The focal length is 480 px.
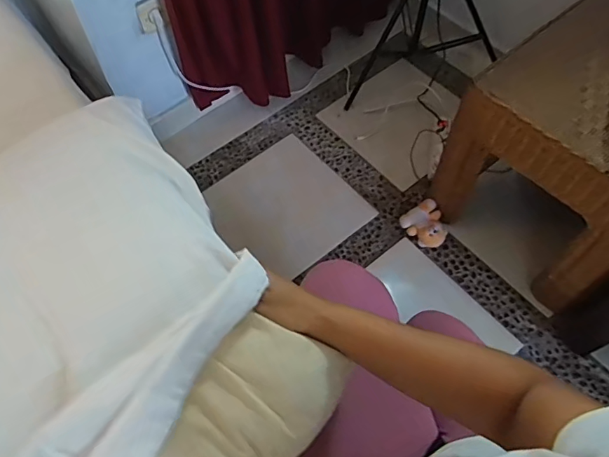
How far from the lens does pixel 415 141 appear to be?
1.442 metres

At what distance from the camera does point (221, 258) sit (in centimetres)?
42.0

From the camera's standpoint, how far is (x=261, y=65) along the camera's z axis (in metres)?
1.413

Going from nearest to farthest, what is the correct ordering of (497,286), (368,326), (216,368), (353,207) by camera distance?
(216,368), (368,326), (497,286), (353,207)

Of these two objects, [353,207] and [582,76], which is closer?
[582,76]

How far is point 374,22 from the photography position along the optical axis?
1.673m

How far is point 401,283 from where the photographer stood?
4.108ft

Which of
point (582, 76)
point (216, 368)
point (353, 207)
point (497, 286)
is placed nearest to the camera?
point (216, 368)

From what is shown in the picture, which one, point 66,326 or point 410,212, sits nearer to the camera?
point 66,326

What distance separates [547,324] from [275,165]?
2.699ft

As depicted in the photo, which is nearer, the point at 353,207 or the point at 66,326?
the point at 66,326

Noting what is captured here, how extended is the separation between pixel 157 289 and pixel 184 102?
3.946 feet

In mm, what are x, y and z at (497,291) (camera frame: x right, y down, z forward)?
(485, 159, 1229)

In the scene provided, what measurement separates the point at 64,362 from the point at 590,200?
0.919 m

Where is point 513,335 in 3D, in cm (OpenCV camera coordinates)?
(50.5, 26.0, 117.9)

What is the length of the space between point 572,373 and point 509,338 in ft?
0.498

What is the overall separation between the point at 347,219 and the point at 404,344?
942mm

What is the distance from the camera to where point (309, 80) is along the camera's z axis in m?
1.598

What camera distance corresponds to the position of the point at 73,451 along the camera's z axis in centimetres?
33.3

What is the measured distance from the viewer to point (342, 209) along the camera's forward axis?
1375mm

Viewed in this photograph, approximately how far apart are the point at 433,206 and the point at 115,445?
1.091 metres

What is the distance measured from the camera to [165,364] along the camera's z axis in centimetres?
35.9

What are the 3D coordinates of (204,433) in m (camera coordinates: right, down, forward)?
(-0.081, 0.166, 0.378)
